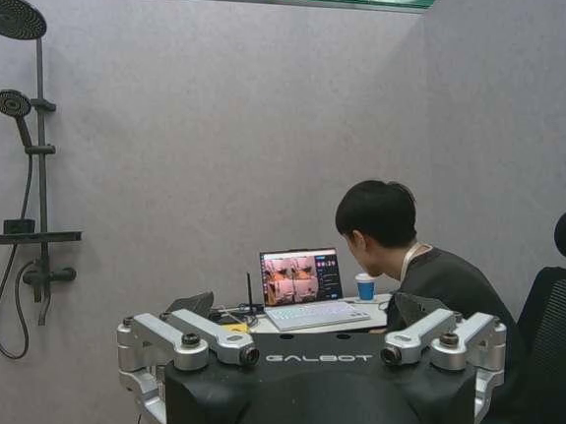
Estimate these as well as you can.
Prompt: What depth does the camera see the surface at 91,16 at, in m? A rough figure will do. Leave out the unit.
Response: 1.70

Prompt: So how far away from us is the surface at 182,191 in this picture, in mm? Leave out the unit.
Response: 1755

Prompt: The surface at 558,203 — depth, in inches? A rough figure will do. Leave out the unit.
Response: 50

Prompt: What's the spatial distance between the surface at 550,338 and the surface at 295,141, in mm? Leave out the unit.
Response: 1272

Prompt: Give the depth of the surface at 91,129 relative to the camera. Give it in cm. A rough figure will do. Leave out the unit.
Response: 169

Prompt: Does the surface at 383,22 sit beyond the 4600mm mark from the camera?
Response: No.

